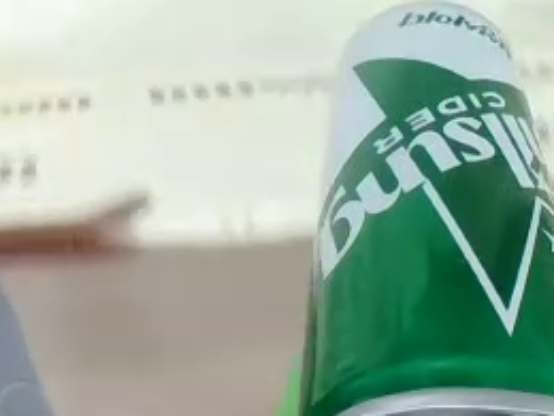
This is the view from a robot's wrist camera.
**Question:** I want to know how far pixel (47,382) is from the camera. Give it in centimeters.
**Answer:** ~56.6 centimeters

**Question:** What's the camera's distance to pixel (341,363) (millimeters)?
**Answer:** ~106 millimeters

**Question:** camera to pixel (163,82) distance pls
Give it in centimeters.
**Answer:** ~41.9 centimeters

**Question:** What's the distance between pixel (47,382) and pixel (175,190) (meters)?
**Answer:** ~0.351 meters

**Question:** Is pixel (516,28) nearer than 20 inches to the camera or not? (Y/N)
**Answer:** Y

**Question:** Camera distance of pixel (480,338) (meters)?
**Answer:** ~0.099 meters

